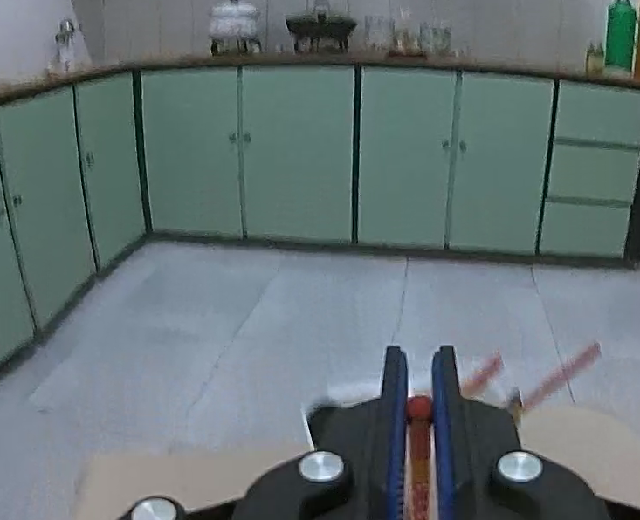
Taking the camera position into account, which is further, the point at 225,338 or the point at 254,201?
the point at 254,201

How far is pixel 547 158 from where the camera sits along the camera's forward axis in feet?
6.079

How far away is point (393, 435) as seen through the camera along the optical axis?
0.092m

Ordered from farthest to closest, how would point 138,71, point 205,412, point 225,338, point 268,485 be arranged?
1. point 138,71
2. point 225,338
3. point 205,412
4. point 268,485

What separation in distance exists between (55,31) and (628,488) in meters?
2.672

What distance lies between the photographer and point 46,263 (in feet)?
5.241

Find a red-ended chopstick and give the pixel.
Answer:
(417,479)

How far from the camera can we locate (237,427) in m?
1.261

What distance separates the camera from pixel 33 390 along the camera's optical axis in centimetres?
135.6

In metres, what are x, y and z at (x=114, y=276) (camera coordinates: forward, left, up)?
(2.041, 0.826, -0.070)

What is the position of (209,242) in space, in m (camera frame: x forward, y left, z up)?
(2.352, 0.491, 0.072)

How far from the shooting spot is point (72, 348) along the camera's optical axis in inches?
61.67

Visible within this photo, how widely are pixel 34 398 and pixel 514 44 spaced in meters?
2.351

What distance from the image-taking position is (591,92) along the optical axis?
1.710 m

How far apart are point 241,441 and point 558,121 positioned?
152.7 centimetres

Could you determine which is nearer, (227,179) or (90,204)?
(90,204)

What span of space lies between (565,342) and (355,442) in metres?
1.632

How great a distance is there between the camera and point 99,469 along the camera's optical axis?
0.472 metres
